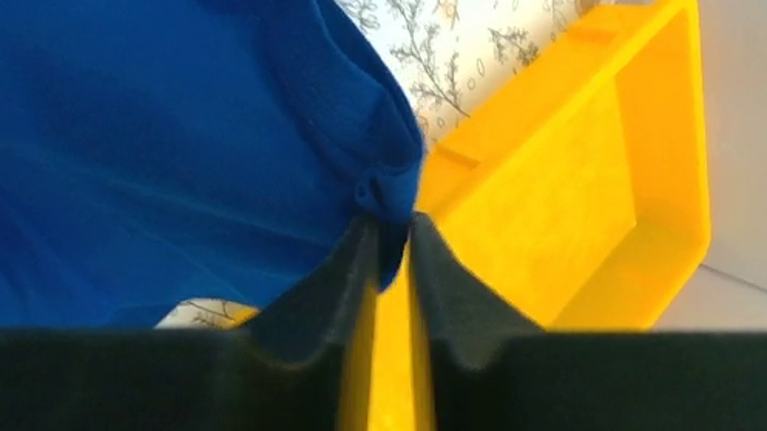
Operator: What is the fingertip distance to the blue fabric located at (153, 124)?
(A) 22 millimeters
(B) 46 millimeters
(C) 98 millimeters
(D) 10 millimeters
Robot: C
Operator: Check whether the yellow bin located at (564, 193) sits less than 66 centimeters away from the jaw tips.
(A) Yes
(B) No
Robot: A
